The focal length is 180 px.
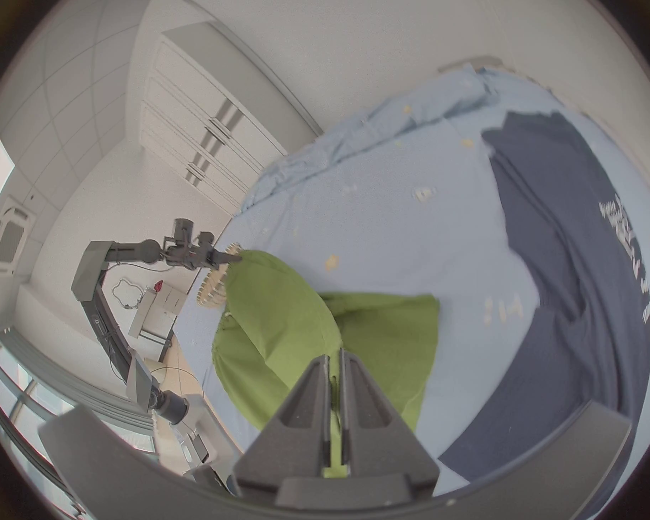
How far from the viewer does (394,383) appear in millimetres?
177

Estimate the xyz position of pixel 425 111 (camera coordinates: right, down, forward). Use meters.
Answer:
(0.310, -0.468, 0.432)

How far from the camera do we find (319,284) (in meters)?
0.374

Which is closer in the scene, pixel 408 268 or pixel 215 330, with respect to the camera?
pixel 408 268

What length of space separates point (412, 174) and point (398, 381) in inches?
16.02

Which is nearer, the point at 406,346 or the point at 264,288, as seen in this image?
the point at 406,346

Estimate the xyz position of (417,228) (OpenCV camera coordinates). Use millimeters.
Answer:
(161, -55, 297)

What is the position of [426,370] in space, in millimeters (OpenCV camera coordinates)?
(112, 123, 168)

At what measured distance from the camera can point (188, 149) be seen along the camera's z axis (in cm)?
147.9

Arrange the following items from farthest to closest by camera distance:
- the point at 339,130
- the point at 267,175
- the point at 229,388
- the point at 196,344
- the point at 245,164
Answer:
1. the point at 245,164
2. the point at 267,175
3. the point at 339,130
4. the point at 196,344
5. the point at 229,388

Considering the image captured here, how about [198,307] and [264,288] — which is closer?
[264,288]

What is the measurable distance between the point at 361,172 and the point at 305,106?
143.5cm

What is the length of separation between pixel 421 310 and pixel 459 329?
0.179 ft

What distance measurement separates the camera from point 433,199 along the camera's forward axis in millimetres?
305

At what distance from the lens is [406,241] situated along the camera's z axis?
0.299 meters

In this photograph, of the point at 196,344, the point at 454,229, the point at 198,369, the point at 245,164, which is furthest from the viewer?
the point at 245,164

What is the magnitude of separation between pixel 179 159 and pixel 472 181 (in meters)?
2.577

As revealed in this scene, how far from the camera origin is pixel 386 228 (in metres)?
0.343

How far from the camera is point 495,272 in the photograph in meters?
0.183

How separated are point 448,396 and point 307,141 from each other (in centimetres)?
182.2

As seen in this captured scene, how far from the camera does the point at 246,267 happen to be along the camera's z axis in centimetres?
44.5

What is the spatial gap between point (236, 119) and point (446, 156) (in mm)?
1493

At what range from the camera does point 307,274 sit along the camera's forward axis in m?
0.414
